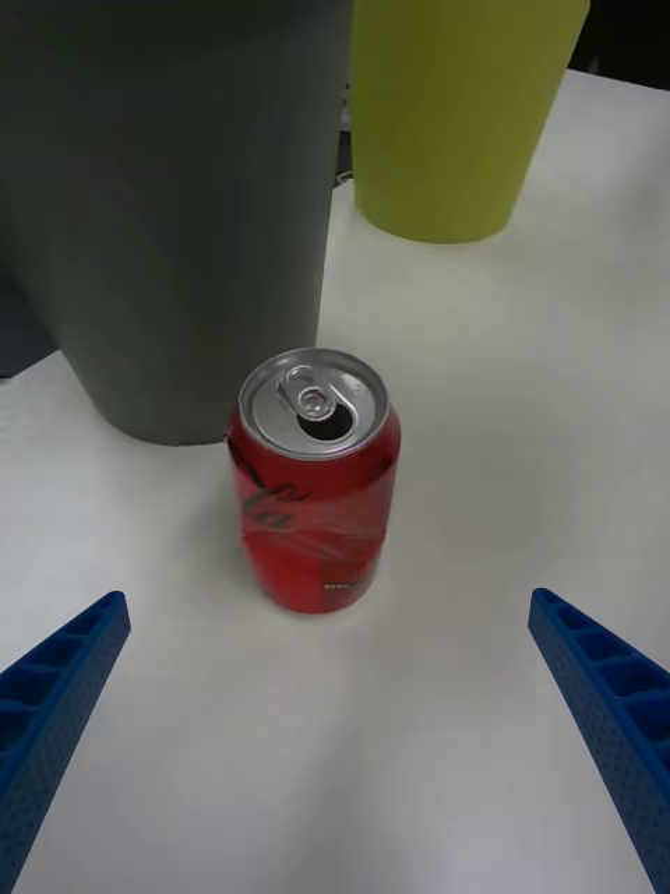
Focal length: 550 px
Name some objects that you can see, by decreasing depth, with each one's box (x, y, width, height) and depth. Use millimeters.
- dark gray bin: [0, 0, 350, 444], 204 mm
- red soda can: [228, 348, 173, 265], 190 mm

